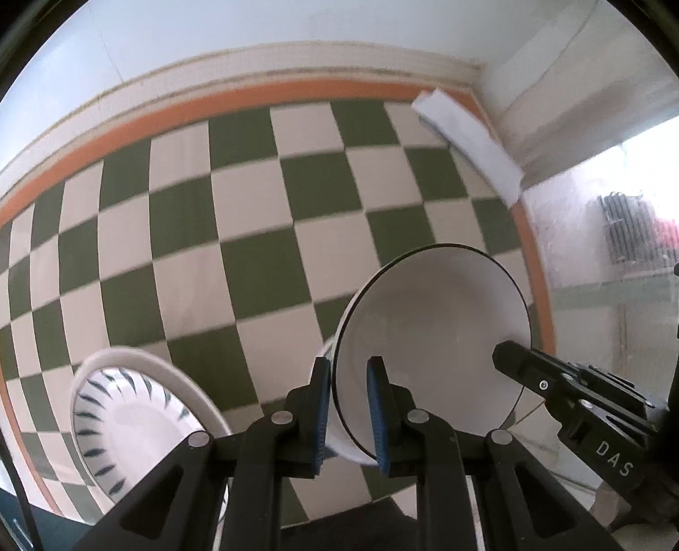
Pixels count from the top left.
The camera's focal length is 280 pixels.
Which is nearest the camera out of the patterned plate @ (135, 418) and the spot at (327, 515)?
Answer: patterned plate @ (135, 418)
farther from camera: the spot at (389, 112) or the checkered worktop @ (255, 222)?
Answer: spot at (389, 112)
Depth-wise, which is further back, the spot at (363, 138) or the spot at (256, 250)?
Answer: spot at (363, 138)
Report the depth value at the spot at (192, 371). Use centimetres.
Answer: 22.6
